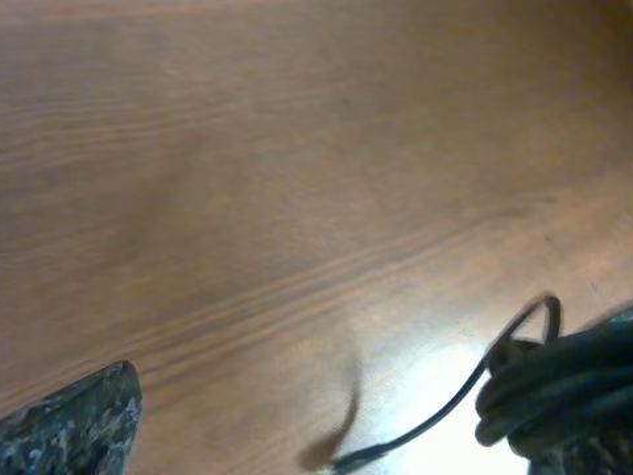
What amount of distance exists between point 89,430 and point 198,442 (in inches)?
9.18

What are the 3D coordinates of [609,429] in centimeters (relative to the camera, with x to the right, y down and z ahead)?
(5.3, 3.5, 7.2)

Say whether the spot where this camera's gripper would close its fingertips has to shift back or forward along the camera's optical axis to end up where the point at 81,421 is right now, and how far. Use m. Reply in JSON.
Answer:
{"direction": "back", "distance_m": 0.018}

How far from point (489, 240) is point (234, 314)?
0.254 m

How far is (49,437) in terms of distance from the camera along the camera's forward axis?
69mm

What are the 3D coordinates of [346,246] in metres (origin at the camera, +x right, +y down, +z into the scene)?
(0.026, 0.007, 0.358)

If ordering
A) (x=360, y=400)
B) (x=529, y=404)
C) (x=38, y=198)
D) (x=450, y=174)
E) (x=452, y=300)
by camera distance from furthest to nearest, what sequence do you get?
1. (x=450, y=174)
2. (x=452, y=300)
3. (x=360, y=400)
4. (x=38, y=198)
5. (x=529, y=404)

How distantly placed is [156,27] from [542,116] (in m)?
0.418

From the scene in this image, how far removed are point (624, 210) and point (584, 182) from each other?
69 mm

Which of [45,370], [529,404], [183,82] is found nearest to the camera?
[529,404]

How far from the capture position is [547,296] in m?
0.415

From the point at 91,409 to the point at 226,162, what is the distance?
0.921 ft

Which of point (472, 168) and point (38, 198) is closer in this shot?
point (38, 198)

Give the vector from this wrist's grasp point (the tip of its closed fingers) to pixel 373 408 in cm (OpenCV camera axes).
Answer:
(3.8, 9.9, 23.4)

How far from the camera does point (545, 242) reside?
43.4cm

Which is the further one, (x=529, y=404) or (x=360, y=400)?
(x=360, y=400)

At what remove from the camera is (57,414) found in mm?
72

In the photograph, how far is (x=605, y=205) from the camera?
0.483 m

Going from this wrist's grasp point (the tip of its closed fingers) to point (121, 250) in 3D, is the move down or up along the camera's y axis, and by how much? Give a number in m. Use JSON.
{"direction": "up", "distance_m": 0.025}

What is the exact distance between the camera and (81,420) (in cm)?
7.7

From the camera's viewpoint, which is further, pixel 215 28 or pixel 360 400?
pixel 215 28

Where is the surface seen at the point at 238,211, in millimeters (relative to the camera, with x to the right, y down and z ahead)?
(-59, -20, 337)

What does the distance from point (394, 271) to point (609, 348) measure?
11.24 inches

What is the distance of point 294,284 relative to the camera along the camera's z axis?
33.6cm

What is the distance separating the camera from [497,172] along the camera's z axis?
438 millimetres

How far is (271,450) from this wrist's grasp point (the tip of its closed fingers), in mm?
237

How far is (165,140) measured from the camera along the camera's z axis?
0.333m
